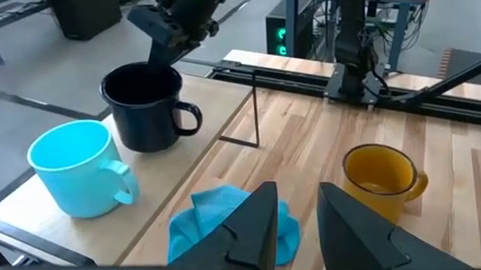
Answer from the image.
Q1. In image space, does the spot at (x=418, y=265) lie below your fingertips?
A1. Yes

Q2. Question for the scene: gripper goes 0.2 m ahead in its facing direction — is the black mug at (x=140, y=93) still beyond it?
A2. Yes

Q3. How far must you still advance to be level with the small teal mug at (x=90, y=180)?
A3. 23.0 cm

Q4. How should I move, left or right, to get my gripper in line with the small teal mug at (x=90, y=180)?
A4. Left

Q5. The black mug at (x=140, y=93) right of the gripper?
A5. No

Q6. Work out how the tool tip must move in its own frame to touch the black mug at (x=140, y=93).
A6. 19.4 cm left, 4.6 cm down, 37.2 cm forward

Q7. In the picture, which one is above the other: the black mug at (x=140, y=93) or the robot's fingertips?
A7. The black mug at (x=140, y=93)

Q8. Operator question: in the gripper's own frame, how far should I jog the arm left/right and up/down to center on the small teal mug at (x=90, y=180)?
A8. 20.5 cm left, 11.0 cm down

